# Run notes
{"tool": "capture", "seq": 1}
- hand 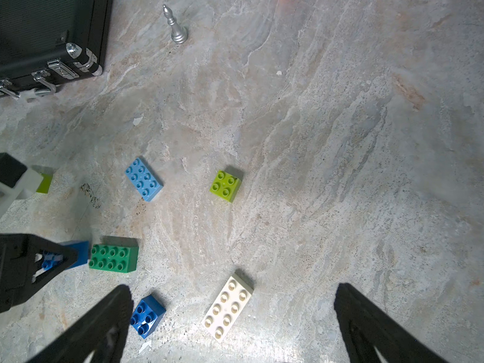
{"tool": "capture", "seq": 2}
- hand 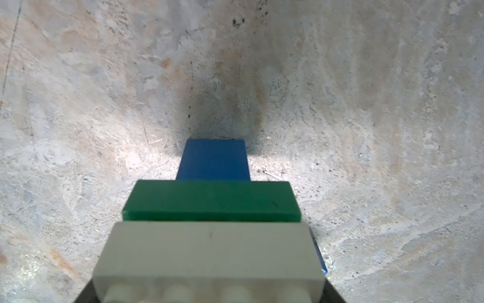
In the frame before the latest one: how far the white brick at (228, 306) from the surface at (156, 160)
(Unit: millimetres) Approx. 227 millimeters
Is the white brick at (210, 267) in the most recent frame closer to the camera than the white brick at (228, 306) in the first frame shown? Yes
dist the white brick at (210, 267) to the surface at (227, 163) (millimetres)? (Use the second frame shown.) Approx. 57 millimeters
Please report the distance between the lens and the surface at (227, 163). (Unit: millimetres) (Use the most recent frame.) Approx. 128 millimeters
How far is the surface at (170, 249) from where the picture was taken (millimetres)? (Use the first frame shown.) Approx. 290 millimeters
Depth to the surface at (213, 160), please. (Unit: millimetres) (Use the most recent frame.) Approx. 129 millimeters
